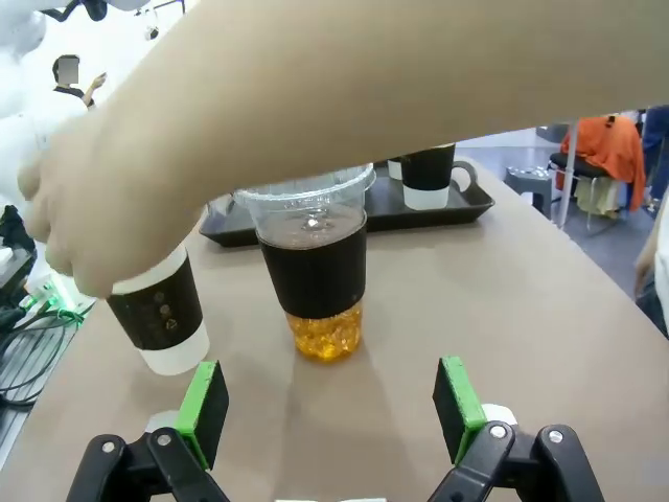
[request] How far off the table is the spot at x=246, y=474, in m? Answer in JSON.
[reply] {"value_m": 0.000}
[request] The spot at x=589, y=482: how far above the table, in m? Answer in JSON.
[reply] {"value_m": 0.133}
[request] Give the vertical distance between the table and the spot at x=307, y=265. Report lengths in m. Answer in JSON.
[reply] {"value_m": 0.098}
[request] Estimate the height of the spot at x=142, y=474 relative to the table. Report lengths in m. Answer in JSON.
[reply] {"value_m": 0.131}
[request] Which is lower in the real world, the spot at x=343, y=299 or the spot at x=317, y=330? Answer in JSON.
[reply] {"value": "spot at x=317, y=330"}
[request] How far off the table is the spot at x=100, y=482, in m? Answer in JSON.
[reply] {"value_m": 0.141}
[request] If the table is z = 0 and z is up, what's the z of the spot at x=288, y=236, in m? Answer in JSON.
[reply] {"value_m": 0.119}
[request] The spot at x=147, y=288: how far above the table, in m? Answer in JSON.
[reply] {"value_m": 0.089}
